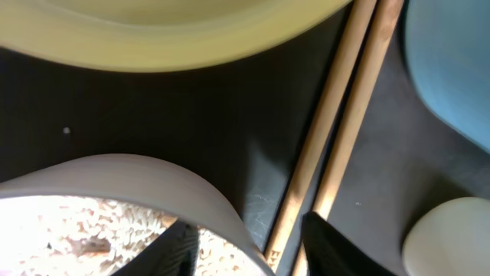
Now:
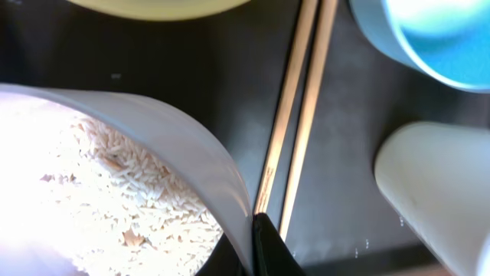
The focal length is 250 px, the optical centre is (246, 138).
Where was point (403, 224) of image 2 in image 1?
out of view
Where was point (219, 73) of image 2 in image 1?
[216, 131]
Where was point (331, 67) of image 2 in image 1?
[366, 127]
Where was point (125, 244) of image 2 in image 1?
out of view
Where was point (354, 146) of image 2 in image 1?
[381, 220]
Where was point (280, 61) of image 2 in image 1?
[301, 119]
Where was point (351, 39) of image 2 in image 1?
[397, 94]
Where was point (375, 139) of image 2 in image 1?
[407, 213]
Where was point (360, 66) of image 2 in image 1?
[403, 127]
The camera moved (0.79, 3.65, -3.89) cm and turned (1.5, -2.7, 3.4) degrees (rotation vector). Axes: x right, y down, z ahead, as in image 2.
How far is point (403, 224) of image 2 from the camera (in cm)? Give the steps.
In image 1: out of view, so can't triangulate
Estimated depth ≈ 19.0 cm
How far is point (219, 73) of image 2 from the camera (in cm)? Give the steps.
In image 1: (216, 131)
Lens distortion: small
Corrected for the turn = (216, 131) rotated by (-1.5, 2.7, -3.4) degrees = (228, 139)
Shift in y = 139 - 73 = 66 px
Pixels from centre = 139 - 138 = 1 px
Depth = (focal length * move down - pixels from centre * move ahead) / shift = (250 * 3.65 - 1 * (-3.89)) / 66 = (912.5 - (-3.89)) / 66 = 916.39 / 66 = 13.9 cm
